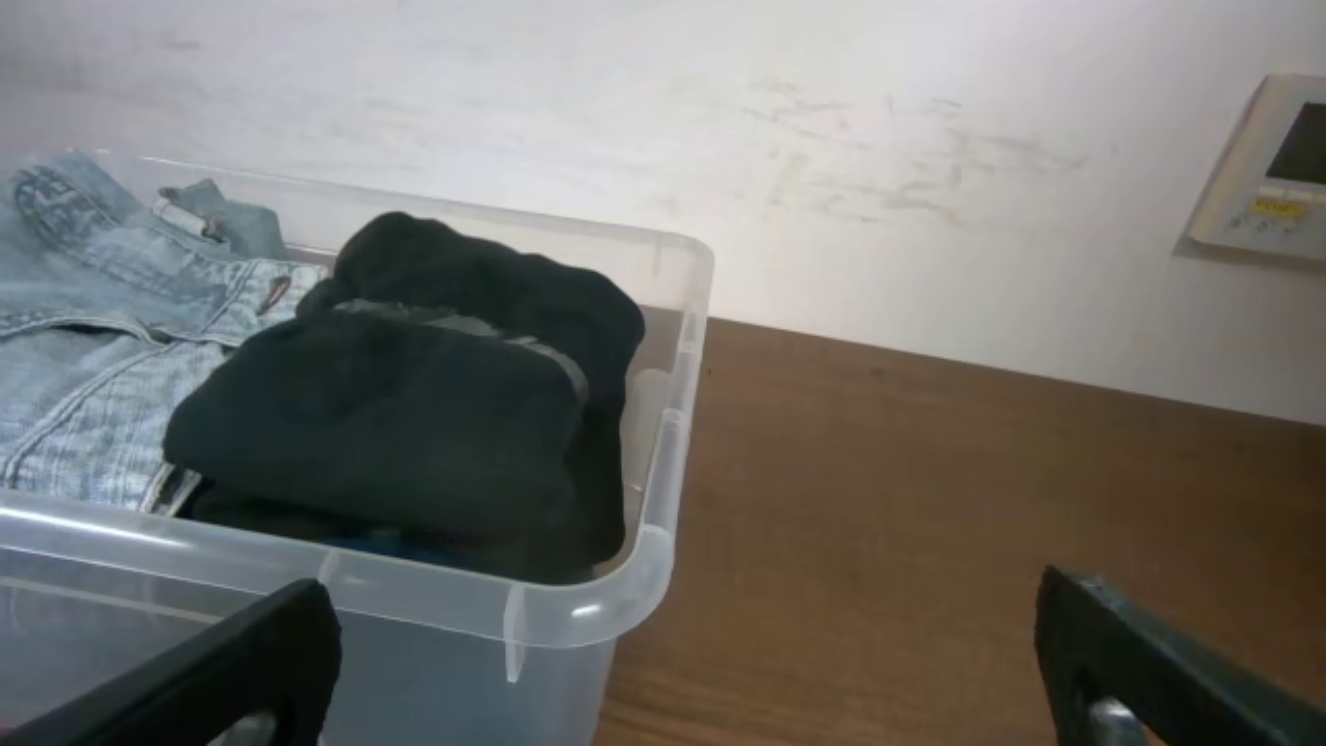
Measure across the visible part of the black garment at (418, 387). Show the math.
Physical size ≈ 12.5 cm
Edge pixels: (236, 354), (619, 424)
Apparent size = sqrt((619 - 236)^2 + (424 - 354)^2) = 389 px
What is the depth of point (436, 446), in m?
0.189
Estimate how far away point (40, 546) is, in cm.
15.5
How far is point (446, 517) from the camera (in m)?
0.182
